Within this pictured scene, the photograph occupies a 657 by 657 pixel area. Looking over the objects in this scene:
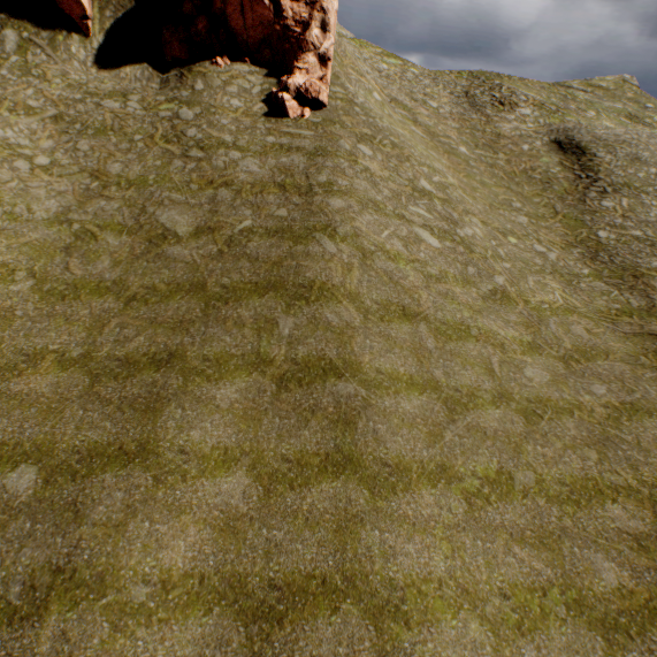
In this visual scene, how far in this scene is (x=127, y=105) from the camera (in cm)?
2022

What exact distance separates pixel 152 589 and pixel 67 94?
23643mm

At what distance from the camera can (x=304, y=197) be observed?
17263 mm

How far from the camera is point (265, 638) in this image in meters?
8.52

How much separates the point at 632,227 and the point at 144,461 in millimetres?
29516

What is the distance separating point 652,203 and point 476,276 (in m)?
17.9

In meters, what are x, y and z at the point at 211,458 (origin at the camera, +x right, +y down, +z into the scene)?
(-3.41, 3.79, 10.76)

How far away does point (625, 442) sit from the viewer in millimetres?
13129

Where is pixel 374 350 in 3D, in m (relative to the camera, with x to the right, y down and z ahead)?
(1.69, 0.80, 13.51)

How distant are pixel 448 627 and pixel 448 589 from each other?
772 mm

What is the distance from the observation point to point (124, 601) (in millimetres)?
8607

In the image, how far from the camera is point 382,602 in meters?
8.94

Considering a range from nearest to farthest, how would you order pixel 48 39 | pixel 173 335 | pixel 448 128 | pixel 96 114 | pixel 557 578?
1. pixel 557 578
2. pixel 173 335
3. pixel 96 114
4. pixel 48 39
5. pixel 448 128

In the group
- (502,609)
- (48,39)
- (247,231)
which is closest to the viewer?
(502,609)

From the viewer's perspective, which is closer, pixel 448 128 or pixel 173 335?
pixel 173 335

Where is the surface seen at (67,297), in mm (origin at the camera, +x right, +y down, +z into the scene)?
(-9778, -1163, 13863)

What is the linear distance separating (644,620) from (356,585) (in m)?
7.83

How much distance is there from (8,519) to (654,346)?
2477cm

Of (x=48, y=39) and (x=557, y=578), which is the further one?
(x=48, y=39)

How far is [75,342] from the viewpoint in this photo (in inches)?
506

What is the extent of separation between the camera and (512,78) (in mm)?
43530

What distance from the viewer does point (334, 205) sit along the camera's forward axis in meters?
17.1

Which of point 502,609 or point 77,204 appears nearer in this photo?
point 502,609
